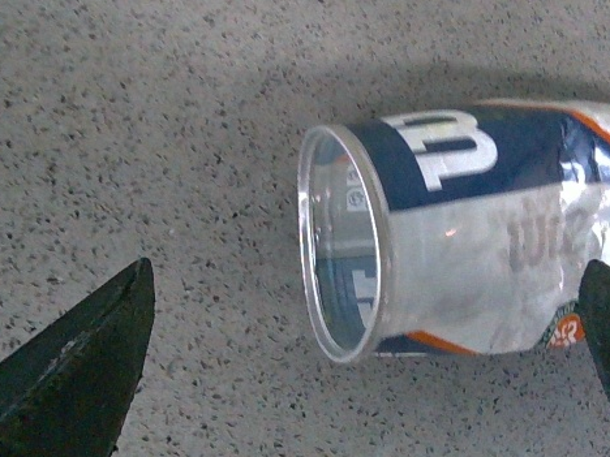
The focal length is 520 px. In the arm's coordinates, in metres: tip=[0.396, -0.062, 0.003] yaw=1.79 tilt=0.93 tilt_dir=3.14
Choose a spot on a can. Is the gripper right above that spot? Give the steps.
Can: pixel (452, 224)
Where the gripper would land: (256, 324)
Error right in the picture ≈ 0.035 m
Error up in the picture ≈ 0.021 m
Picture right, in the arm's axes = (cos(yaw), sin(yaw)) = (cos(1.79), sin(1.79)) = (-0.217, 0.976)
Picture up, in the arm's axes = (-sin(yaw), cos(yaw)) = (-0.976, -0.217)
Move = error right * picture right + error up * picture up = 0.035 * (-0.217, 0.976) + 0.021 * (-0.976, -0.217) = (-0.028, 0.030) m
Goal = tip + move = (0.396, -0.062) + (-0.028, 0.030) = (0.368, -0.032) m
Length of the move = sqrt((-0.028)^2 + 0.030^2) = 0.041 m
Lined up (within 0.02 m)? 0.041 >= 0.02, so no
